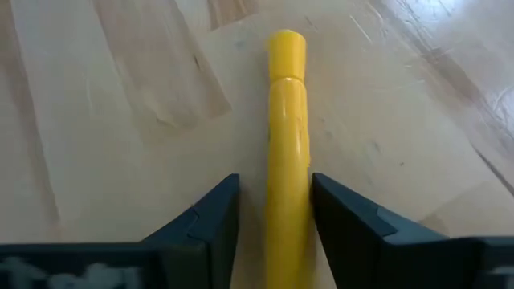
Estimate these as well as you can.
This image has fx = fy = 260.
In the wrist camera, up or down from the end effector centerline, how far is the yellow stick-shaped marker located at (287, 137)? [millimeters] Shift 22 mm up to line up.
